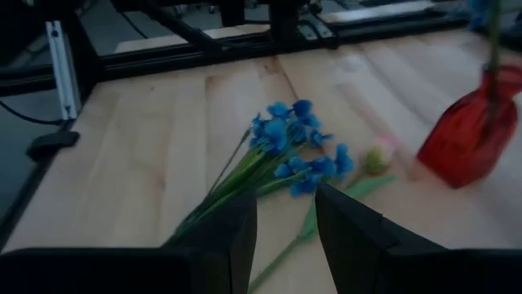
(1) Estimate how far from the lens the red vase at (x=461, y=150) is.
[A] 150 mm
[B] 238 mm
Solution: [B] 238 mm
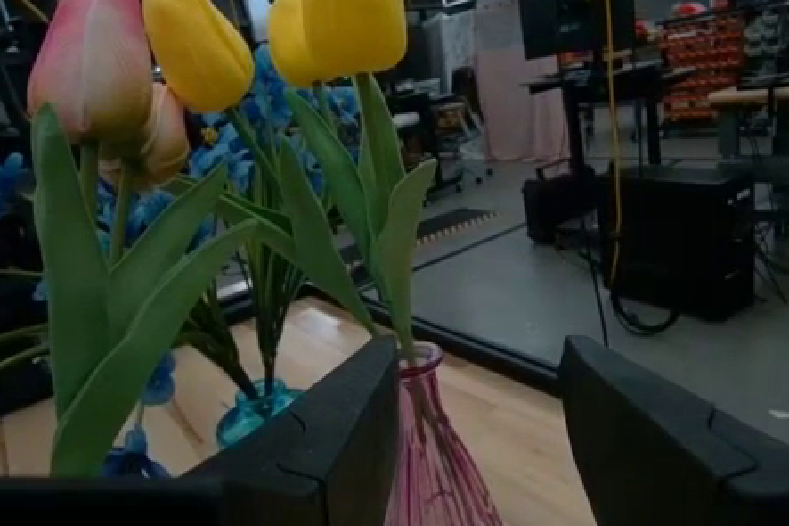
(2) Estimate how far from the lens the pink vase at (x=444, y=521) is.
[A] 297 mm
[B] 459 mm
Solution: [A] 297 mm
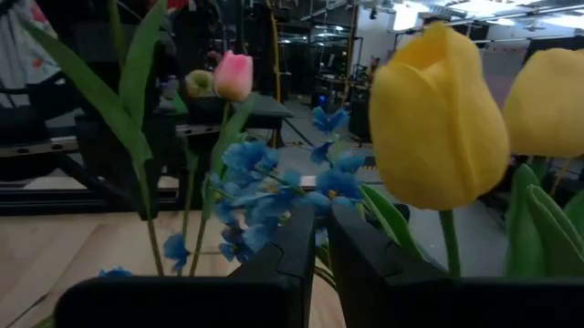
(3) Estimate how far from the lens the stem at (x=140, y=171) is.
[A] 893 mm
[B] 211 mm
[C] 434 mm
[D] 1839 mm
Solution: [B] 211 mm
